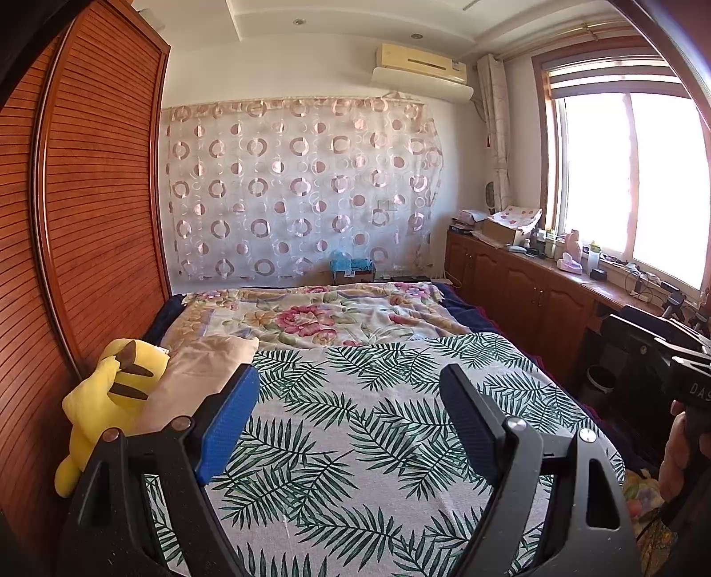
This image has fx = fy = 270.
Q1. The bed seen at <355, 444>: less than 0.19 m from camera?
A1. no

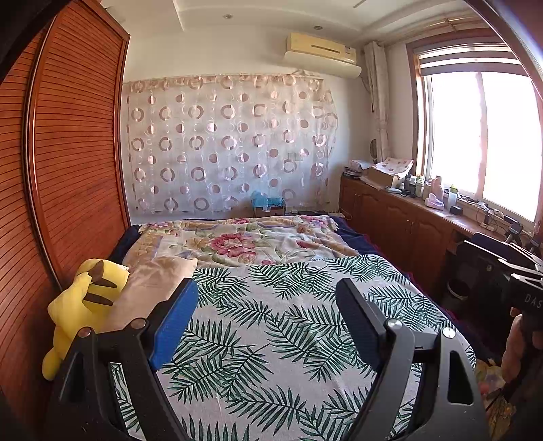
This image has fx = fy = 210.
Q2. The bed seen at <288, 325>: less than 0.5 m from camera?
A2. yes

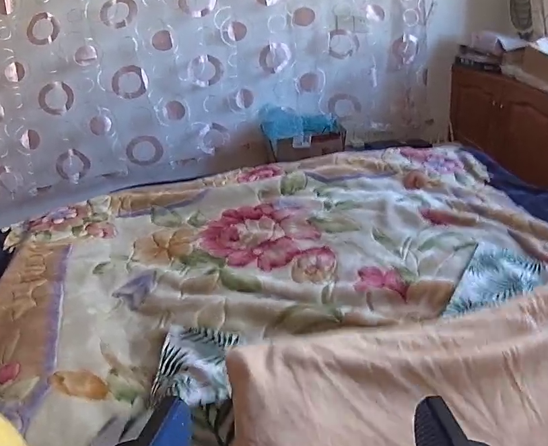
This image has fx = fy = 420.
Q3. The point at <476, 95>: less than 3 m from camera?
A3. yes

